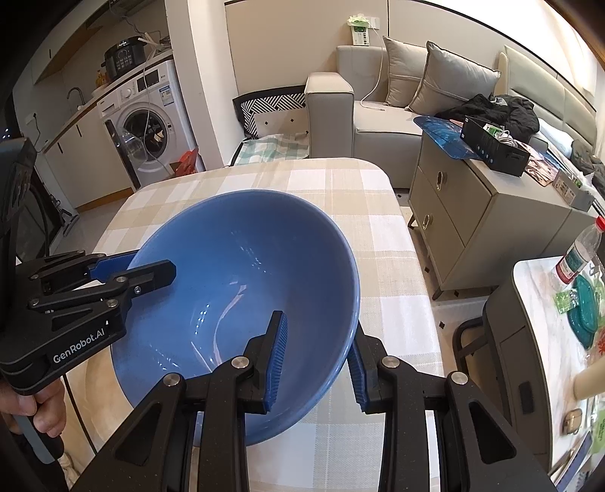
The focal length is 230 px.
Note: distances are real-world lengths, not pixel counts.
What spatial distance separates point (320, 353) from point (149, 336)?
0.12 meters

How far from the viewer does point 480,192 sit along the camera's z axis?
39.7 centimetres

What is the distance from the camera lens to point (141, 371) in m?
0.11

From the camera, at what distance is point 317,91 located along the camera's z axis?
0.71m

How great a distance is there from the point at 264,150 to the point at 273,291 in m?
1.41

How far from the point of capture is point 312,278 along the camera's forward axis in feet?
0.51

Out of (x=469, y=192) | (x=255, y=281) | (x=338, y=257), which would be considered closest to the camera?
(x=338, y=257)

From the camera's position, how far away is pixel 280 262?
0.18 m

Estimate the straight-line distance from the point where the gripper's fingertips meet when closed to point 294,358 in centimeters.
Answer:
3.3

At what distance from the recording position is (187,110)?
2.938ft

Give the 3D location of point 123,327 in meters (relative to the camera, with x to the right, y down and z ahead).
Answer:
(-0.096, 0.033, 0.084)

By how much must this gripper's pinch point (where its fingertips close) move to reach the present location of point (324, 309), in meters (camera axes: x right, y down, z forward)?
(0.005, -0.008, 0.008)

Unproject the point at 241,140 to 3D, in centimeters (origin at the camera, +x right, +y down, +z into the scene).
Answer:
(-51.5, -86.2, 143.6)

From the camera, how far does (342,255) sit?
127 mm

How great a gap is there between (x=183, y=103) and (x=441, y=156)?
1229 mm

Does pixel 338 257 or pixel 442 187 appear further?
pixel 442 187

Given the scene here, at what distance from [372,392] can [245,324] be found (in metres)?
0.13

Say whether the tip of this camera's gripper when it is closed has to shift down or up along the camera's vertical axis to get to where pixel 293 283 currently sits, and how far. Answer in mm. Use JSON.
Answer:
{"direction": "up", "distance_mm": 20}

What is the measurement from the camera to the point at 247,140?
1.44m

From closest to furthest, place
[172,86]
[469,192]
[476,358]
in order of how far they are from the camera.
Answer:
1. [469,192]
2. [476,358]
3. [172,86]

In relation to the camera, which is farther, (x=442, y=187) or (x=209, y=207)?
(x=442, y=187)

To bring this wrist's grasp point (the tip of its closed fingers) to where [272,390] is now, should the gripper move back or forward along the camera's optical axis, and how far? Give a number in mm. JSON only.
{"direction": "back", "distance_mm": 57}

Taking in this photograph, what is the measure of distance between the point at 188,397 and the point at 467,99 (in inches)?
56.14

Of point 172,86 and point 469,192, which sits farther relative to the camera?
point 172,86

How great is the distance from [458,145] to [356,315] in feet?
1.94

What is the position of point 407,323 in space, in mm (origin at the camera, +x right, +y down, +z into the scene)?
(112, 73, 253)

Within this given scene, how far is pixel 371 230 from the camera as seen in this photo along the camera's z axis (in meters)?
0.35
